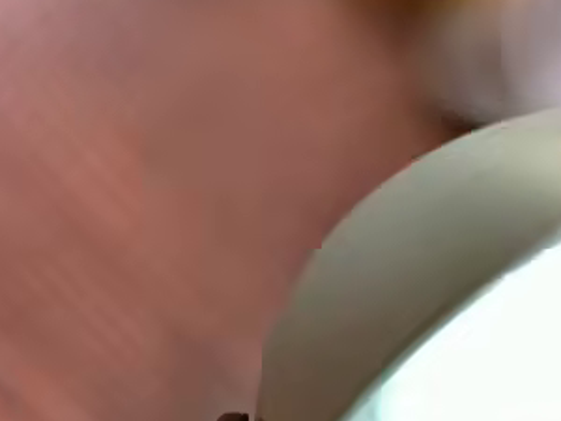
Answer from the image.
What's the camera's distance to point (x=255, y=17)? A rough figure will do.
roughly 217 millimeters
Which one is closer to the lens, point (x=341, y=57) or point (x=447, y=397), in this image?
point (x=447, y=397)
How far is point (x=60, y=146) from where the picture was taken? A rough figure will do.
roughly 211 millimeters
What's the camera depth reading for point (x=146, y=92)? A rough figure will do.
roughly 214 millimeters
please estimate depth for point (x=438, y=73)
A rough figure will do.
roughly 238 millimeters
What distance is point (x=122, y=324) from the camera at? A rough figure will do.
roughly 229 millimeters
